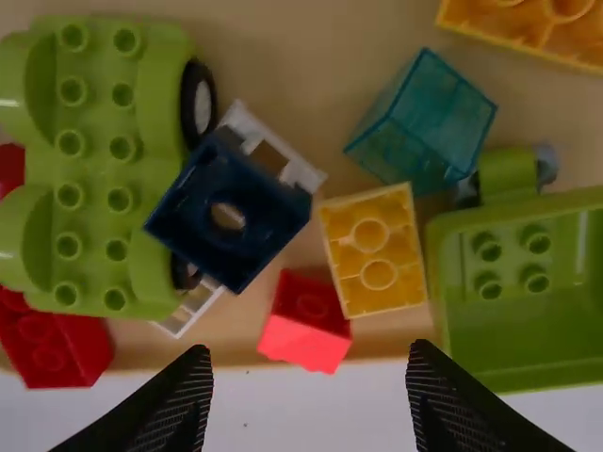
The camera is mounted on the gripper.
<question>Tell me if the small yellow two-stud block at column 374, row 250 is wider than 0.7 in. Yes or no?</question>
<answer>yes</answer>
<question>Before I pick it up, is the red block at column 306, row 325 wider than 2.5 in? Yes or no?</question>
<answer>no</answer>
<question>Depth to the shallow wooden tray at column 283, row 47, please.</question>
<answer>~5.0 in</answer>
